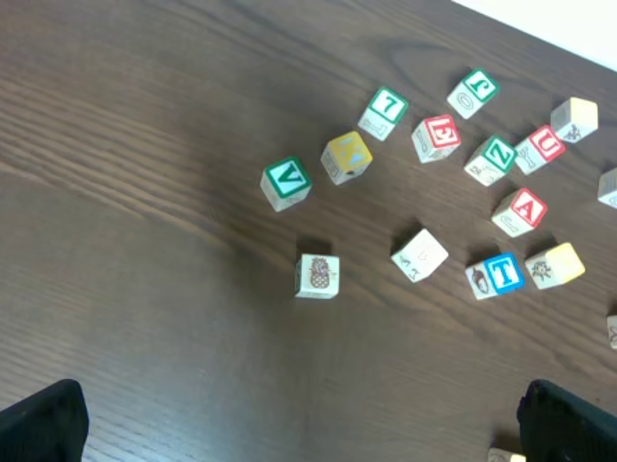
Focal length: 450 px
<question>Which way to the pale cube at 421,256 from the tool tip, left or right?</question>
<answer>Compared with the jaws, the pale cube at 421,256 is off to the right.</answer>
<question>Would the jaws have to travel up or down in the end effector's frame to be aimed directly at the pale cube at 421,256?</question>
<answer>In the gripper's own frame, the vertical direction toward the pale cube at 421,256 is down.</answer>
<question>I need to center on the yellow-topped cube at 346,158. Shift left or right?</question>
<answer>Aligning the TCP with the yellow-topped cube at 346,158 requires a shift to the right.</answer>
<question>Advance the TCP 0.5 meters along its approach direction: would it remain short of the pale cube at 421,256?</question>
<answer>no</answer>
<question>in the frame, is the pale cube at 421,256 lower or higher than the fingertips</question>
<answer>The pale cube at 421,256 is higher in the frame.</answer>
